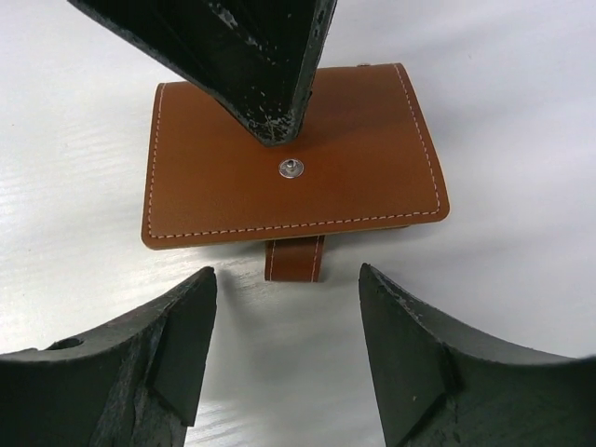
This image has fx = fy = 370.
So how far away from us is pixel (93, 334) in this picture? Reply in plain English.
Looks like 8.2 cm.
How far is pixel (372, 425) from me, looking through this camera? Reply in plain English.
14.7 cm, roughly.
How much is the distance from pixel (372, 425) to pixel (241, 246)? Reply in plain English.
9.1 cm or so.
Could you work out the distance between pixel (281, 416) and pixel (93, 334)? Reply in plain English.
9.4 cm or so.
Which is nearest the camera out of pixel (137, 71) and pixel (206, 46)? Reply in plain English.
Pixel (206, 46), I think.
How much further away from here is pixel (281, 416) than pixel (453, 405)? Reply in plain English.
Around 8.2 cm deeper.
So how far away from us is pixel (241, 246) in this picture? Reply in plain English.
I'd estimate 15.9 cm.
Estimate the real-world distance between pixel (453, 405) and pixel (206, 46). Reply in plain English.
About 9.8 cm, straight-line.
